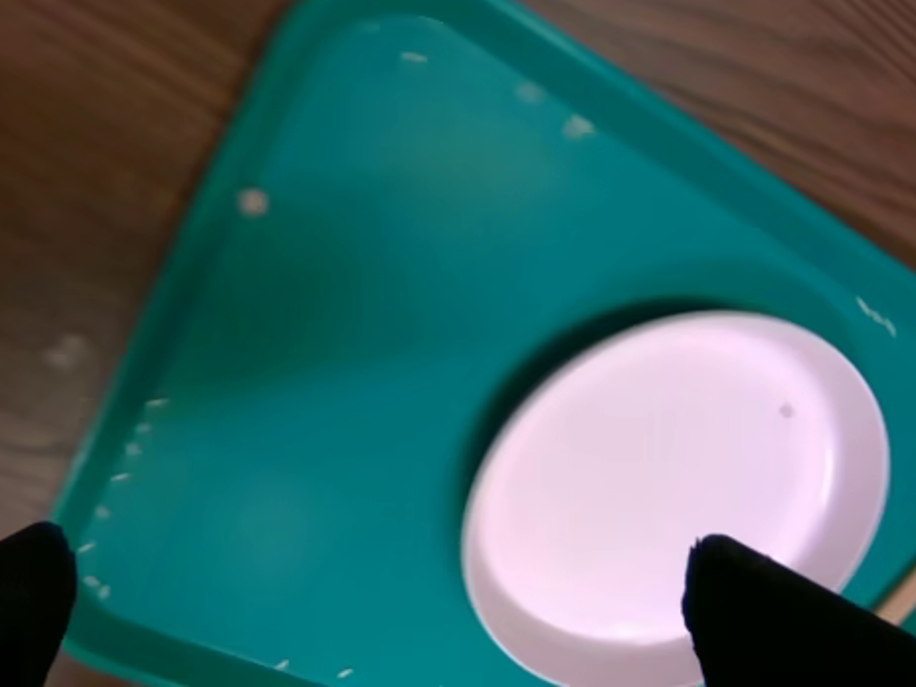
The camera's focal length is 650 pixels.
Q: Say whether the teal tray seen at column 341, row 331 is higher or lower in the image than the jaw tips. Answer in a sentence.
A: The teal tray seen at column 341, row 331 is higher in the image.
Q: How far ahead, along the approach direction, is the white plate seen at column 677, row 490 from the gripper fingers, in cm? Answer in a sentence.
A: Looking down the gripper's axis, the fingertips are behind the white plate seen at column 677, row 490 by 15.7cm.
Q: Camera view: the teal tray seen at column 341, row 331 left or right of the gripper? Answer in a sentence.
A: To center on the teal tray seen at column 341, row 331, the arm must translate left.
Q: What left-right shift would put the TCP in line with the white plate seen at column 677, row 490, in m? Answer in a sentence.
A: The side offset from the fingertips to the white plate seen at column 677, row 490 works out to 0.133m to the right.
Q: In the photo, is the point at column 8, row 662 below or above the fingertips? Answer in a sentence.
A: The point at column 8, row 662 appears below the fingertips in the photo.
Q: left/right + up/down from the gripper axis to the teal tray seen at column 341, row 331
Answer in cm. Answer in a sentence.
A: To line the gripper up with the teal tray seen at column 341, row 331 in its own frame, it should move 1.5cm to the left and 3.7cm down.
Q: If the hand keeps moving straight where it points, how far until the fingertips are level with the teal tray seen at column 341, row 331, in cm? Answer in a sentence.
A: Along the gripper's pointing direction, the teal tray seen at column 341, row 331 lies ahead of the fingertips by 15.2cm.
